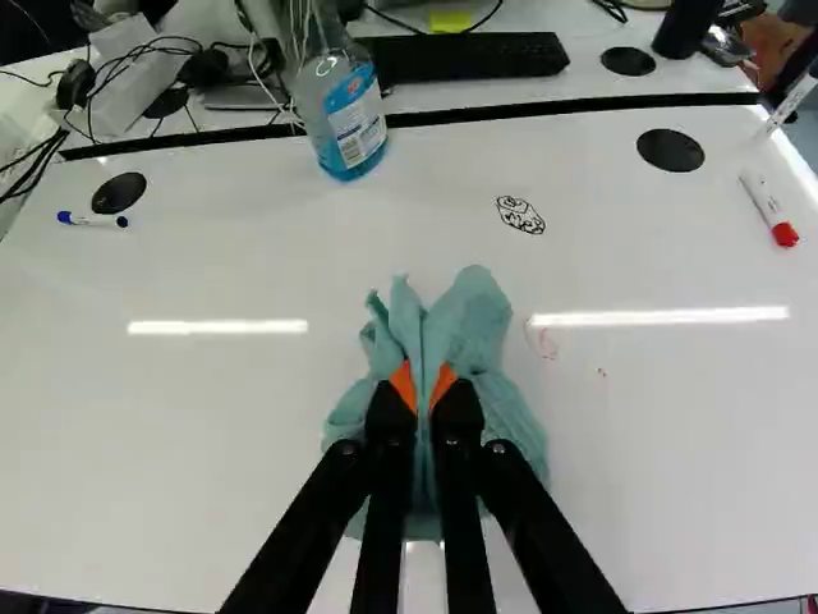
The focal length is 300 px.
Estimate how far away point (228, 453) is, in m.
0.298
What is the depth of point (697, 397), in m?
0.289
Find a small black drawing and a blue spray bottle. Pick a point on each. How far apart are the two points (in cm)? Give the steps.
Small black drawing: at (520, 216), depth ≈ 39.5 cm
Blue spray bottle: at (352, 122), depth ≈ 37.8 cm
Difference across the image ≈ 24.4 cm
Depth difference = 39.5 − 37.8 = 1.7 cm
Straight-line distance = √(difference across the image² + depth difference²) = √(24.4² + 1.7²) = 24.5 cm
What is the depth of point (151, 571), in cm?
25.8
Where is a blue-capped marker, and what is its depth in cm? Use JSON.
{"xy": [92, 221], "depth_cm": 43.3}
